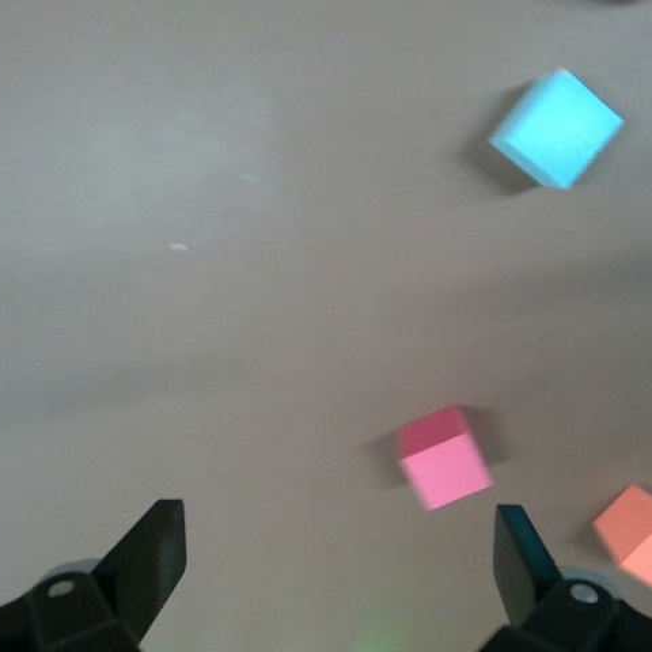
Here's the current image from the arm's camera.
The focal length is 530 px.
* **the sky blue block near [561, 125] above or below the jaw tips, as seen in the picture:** above
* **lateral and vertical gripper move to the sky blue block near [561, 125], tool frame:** right 0.144 meters and up 0.191 meters
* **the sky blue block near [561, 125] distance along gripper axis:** 0.228 meters
